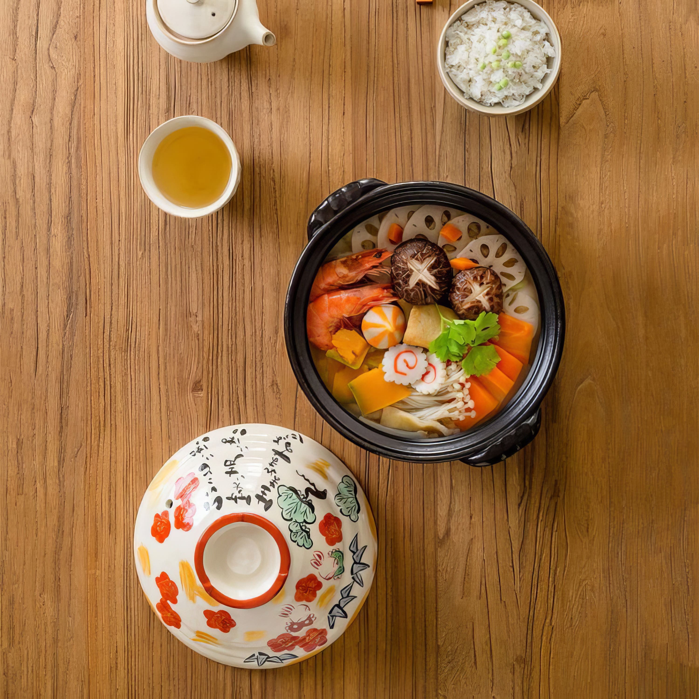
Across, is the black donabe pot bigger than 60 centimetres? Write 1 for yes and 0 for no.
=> 0
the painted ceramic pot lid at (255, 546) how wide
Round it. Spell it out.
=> twenty-one centimetres
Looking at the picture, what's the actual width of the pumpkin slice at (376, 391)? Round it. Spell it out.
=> four centimetres
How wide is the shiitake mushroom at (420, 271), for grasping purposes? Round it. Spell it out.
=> five centimetres
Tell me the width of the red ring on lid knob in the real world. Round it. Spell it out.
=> seven centimetres
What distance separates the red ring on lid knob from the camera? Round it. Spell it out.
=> sixty-one centimetres
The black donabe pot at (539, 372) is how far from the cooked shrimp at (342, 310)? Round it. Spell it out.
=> seventeen centimetres
